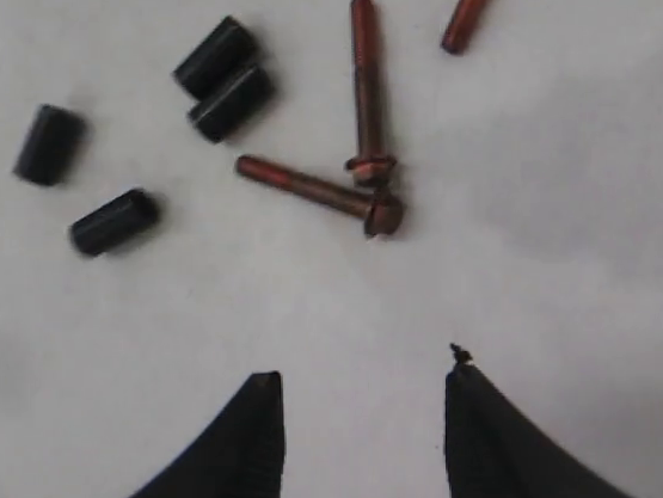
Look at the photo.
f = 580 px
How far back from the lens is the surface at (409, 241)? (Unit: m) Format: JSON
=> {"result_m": 0.237}
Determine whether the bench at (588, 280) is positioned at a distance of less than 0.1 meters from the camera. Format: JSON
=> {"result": false}
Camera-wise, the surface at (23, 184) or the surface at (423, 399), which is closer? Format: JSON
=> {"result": "surface at (423, 399)"}
